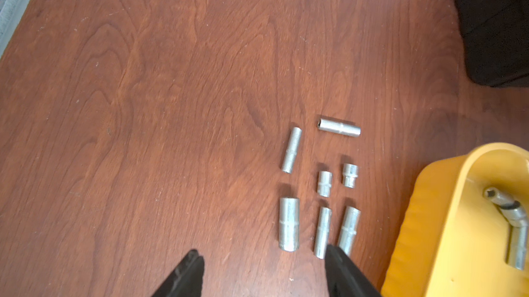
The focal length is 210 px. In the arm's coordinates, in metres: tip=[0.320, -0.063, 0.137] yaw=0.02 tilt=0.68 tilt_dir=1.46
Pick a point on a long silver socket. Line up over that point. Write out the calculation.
Long silver socket: at (288, 203)
Where the gripper would land: (254, 211)
Offset right in the picture ≈ 0.033 m
Offset up in the picture ≈ 0.009 m
Picture right, in the arm's axes = (cos(yaw), sin(yaw)) = (cos(0.02), sin(0.02)) = (1.000, 0.020)
Picture up, in the arm's axes = (-sin(yaw), cos(yaw)) = (-0.020, 1.000)
Move = offset right * picture right + offset up * picture up = 0.033 * (1.000, 0.020) + 0.009 * (-0.020, 1.000) = (0.033, 0.010) m
Goal = tip + move = (0.320, -0.063) + (0.033, 0.010) = (0.353, -0.053) m
Distance to move = sqrt(0.033^2 + 0.010^2) = 0.034 m
Lined up to begin with (within 0.02 m)? 0.034 >= 0.02, so no
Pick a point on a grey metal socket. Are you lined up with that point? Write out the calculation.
Grey metal socket: at (297, 132)
Where the gripper would land: (254, 211)
Offset right in the picture ≈ 0.047 m
Offset up in the picture ≈ 0.079 m
Picture right, in the arm's axes = (cos(yaw), sin(yaw)) = (cos(0.02), sin(0.02)) = (1.000, 0.020)
Picture up, in the arm's axes = (-sin(yaw), cos(yaw)) = (-0.020, 1.000)
Move = offset right * picture right + offset up * picture up = 0.047 * (1.000, 0.020) + 0.079 * (-0.020, 1.000) = (0.045, 0.080) m
Goal = tip + move = (0.320, -0.063) + (0.045, 0.080) = (0.365, 0.017) m
Distance to move = sqrt(0.045^2 + 0.080^2) = 0.092 m
Lined up (within 0.02 m)? 0.092 >= 0.02, so no
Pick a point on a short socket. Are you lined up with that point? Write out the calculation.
Short socket: at (324, 185)
Where the gripper would land: (254, 211)
Offset right in the picture ≈ 0.074 m
Offset up in the picture ≈ 0.025 m
Picture right, in the arm's axes = (cos(yaw), sin(yaw)) = (cos(0.02), sin(0.02)) = (1.000, 0.020)
Picture up, in the arm's axes = (-sin(yaw), cos(yaw)) = (-0.020, 1.000)
Move = offset right * picture right + offset up * picture up = 0.074 * (1.000, 0.020) + 0.025 * (-0.020, 1.000) = (0.073, 0.026) m
Goal = tip + move = (0.320, -0.063) + (0.073, 0.026) = (0.393, -0.037) m
Distance to move = sqrt(0.073^2 + 0.026^2) = 0.077 m
Lined up (within 0.02 m)? 0.077 >= 0.02, so no
